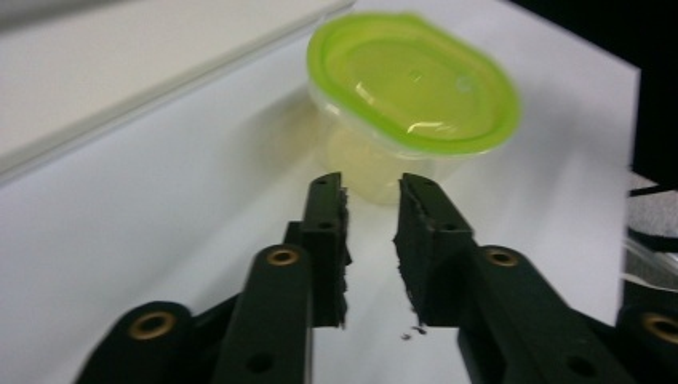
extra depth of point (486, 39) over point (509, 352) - 296 millimeters
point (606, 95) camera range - 337 millimeters
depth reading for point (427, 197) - 93 millimeters
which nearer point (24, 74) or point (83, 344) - Point (83, 344)
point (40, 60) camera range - 181 millimeters
